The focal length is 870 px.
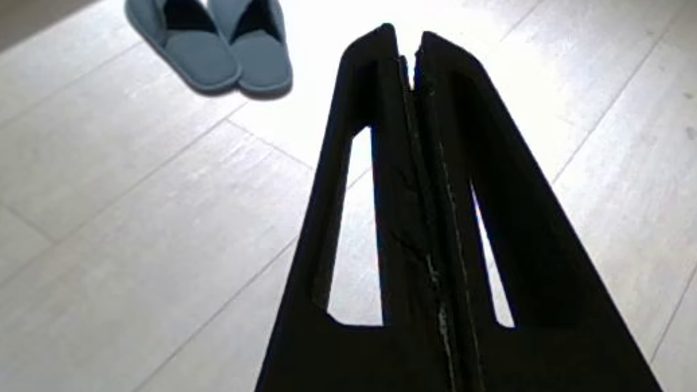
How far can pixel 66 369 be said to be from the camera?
860 millimetres

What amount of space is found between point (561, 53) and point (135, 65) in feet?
2.130

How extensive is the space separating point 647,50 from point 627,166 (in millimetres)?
293

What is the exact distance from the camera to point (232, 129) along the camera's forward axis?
1134 mm

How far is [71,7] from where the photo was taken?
127.6 cm

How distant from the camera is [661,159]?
118.1 cm

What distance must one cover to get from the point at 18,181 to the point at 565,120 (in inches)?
28.78

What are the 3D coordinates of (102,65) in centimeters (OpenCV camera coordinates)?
(-34.2, -18.4, 119.6)

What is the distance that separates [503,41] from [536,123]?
0.194 m

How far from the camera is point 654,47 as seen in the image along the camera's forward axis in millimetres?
1371

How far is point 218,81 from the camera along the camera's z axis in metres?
1.189

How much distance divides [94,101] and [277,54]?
0.876 feet

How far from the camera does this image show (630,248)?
1061 millimetres

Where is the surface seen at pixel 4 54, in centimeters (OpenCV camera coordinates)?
(-47.7, -19.7, 118.4)

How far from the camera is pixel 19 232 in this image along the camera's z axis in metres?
0.972

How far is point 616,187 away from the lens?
113.3 centimetres

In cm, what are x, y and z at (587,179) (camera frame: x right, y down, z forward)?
(31.3, -2.4, 114.0)

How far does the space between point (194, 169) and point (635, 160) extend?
1.929 ft
